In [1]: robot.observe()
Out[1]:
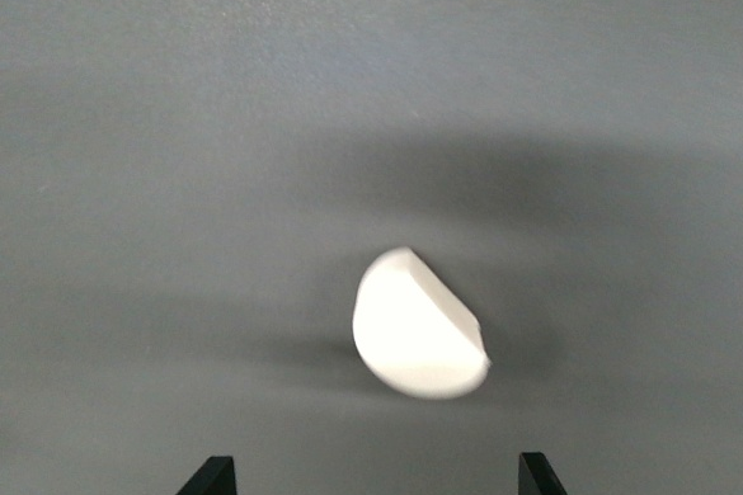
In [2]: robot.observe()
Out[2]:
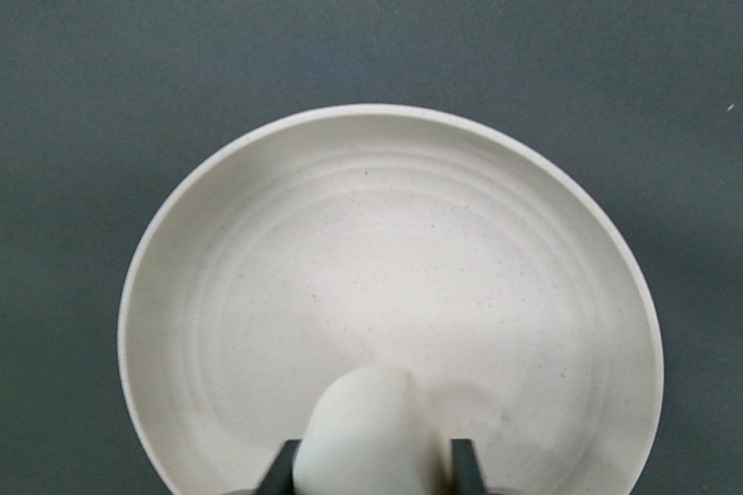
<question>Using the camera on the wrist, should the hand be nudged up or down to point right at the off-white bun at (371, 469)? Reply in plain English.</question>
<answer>Needs to go up.</answer>
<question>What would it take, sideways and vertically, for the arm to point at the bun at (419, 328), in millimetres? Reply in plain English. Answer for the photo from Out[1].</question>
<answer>14mm to the right and 48mm up, roughly.</answer>
